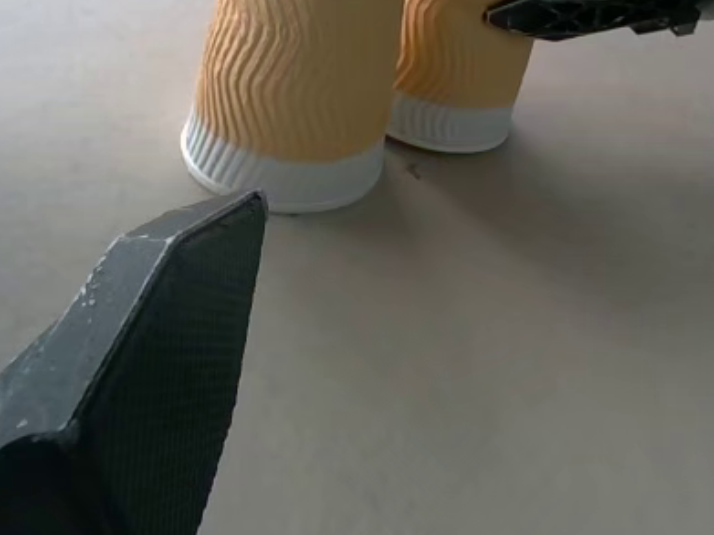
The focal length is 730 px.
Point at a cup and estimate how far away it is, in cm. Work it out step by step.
Location: (291, 112)
Edge pixels: (209, 32), (393, 73)
Apparent size = √((393 - 209)² + (73 - 32)²) = 189 px
Physical size ≈ 5.6 cm
Depth = focal length · physical size / apparent size = 730 · 5.6 / 189 = 21.6 cm
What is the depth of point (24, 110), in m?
0.226
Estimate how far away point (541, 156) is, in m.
0.295
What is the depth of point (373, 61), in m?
0.217
